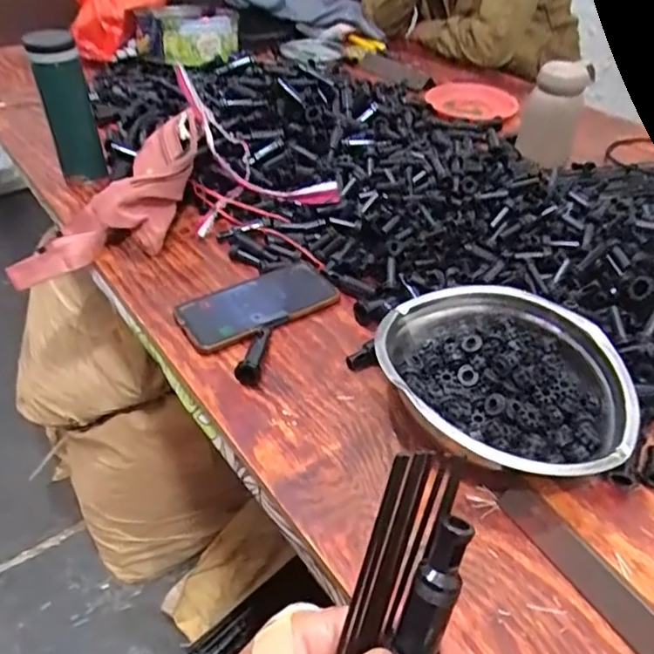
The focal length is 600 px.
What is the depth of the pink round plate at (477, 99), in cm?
111.4
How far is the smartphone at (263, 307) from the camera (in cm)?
62.5
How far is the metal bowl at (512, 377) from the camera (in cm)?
51.2
